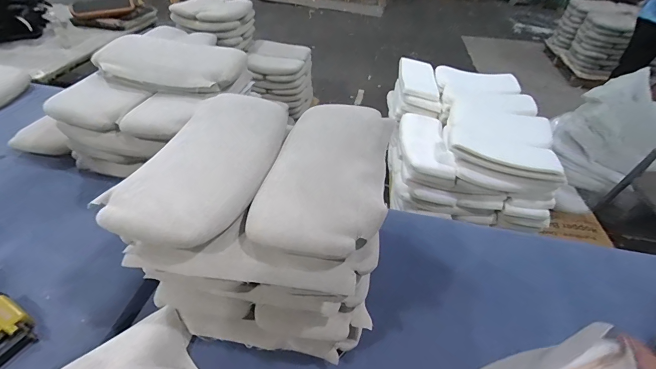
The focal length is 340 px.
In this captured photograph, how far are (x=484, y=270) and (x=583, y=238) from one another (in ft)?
4.164

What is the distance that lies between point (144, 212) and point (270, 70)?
197.5 centimetres

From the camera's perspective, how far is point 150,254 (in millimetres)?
546

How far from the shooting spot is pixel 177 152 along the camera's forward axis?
2.161 ft

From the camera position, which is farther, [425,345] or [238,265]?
[425,345]

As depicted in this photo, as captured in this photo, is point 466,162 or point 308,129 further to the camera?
point 466,162

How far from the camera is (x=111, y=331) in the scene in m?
0.691

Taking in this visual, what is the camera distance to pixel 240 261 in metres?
0.564

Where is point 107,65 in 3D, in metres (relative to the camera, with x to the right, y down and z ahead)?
(-0.648, -0.350, 0.999)

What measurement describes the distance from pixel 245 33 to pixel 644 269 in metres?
2.570

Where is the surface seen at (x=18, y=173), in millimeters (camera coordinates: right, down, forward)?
(-912, -33, 1002)

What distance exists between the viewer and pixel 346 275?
21.58 inches

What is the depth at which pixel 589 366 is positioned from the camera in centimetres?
53.8

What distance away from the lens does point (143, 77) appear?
1008 mm

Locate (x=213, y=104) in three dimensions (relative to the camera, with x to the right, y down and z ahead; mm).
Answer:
(-275, -193, 815)

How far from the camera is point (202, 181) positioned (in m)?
0.623

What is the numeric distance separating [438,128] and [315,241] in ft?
4.341

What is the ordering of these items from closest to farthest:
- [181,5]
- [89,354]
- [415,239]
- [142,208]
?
[142,208]
[89,354]
[415,239]
[181,5]

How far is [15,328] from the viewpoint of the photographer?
65.3 cm

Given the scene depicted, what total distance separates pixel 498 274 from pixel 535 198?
67.5cm

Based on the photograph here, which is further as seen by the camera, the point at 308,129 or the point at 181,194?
the point at 308,129

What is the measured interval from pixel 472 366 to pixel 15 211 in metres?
1.192

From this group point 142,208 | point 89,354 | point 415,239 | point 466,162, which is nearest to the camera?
point 142,208
